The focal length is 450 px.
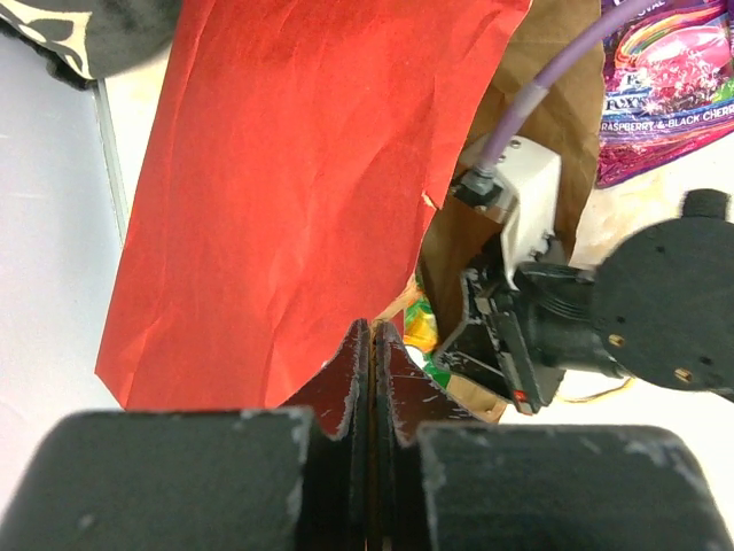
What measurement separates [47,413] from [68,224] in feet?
0.63

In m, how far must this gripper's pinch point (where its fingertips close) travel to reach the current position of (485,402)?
0.23

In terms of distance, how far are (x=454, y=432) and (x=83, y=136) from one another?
0.60 metres

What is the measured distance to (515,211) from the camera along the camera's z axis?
22.1 centimetres

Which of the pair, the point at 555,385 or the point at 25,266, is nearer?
the point at 555,385

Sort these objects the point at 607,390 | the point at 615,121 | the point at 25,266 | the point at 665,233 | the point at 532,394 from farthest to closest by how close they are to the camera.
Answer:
the point at 25,266, the point at 607,390, the point at 615,121, the point at 532,394, the point at 665,233

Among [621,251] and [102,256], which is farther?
[102,256]

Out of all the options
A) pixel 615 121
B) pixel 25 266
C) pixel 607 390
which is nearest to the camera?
pixel 615 121

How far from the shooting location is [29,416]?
401mm

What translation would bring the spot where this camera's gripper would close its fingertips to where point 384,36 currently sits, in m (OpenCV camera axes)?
(0.003, -0.107, 0.013)

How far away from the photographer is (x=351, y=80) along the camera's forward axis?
0.562 feet

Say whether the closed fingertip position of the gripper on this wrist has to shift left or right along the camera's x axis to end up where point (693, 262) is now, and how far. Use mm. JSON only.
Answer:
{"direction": "right", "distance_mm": 98}

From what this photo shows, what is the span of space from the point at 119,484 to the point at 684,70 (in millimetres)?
351

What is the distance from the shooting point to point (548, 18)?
0.24m

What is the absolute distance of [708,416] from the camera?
312 mm

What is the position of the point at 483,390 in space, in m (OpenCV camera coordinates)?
(0.083, 0.086, 0.336)

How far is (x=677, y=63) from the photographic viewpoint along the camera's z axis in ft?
0.90

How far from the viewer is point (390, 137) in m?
0.16

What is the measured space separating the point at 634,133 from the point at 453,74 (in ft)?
0.70

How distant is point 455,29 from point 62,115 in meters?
0.50

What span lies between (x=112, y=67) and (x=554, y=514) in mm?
519

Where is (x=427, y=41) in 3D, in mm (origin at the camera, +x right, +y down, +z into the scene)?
(18, -79, 151)

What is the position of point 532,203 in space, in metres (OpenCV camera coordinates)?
(0.081, -0.037, 0.227)

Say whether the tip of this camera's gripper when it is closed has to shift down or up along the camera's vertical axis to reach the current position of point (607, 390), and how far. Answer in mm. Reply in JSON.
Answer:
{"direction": "down", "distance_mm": 66}

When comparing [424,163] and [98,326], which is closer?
[424,163]

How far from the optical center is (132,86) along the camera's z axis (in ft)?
1.45

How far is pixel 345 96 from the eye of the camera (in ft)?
0.57
